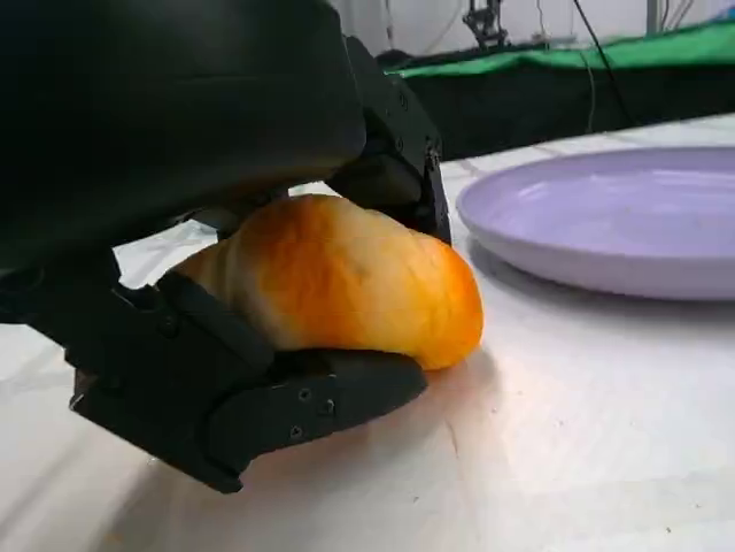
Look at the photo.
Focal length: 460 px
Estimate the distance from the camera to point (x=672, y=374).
14.3cm
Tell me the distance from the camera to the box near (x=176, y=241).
I can't tell, because I don't see any box.
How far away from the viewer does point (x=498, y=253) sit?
21.5cm
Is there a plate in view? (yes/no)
Yes
